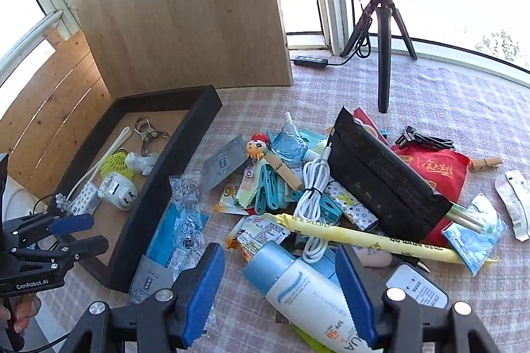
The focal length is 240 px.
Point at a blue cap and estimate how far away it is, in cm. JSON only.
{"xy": [270, 260], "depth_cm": 19.3}
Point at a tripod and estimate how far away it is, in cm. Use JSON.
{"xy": [382, 4], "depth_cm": 25.1}
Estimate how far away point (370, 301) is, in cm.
7.4
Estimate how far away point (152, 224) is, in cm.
30.5
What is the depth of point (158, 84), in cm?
48.2
